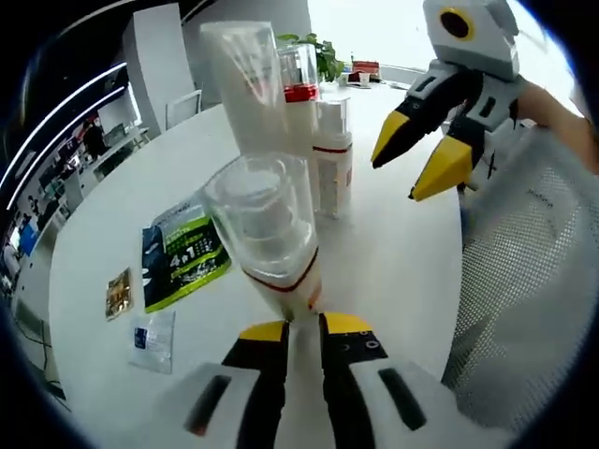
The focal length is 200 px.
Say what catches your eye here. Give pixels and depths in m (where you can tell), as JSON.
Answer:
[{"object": "clear sachet", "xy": [152, 340]}, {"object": "gold sachet", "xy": [119, 291]}, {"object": "white table", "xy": [402, 272], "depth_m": 0.152}, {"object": "red band", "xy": [300, 93]}, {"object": "green sachet", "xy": [182, 253], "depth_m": 0.192}]

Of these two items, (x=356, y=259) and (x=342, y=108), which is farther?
(x=356, y=259)

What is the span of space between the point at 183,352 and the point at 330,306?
13.3cm

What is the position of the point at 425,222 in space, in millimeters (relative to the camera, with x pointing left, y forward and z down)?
(-134, 187, -2)

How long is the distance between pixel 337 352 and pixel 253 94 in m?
0.133

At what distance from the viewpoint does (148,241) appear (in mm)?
212

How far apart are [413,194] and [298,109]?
103 millimetres

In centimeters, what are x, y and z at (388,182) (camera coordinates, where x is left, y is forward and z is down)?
(-11.3, 23.9, -5.4)

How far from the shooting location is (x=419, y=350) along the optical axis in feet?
0.344

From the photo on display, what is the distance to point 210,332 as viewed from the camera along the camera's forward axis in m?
0.132

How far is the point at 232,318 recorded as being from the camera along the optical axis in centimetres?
14.1

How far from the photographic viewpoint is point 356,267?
0.163 metres

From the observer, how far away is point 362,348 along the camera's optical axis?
62mm

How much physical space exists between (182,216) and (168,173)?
20.4cm

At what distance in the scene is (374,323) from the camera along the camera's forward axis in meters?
0.128

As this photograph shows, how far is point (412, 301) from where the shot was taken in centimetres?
13.3

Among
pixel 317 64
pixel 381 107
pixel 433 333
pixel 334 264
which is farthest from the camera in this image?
pixel 317 64
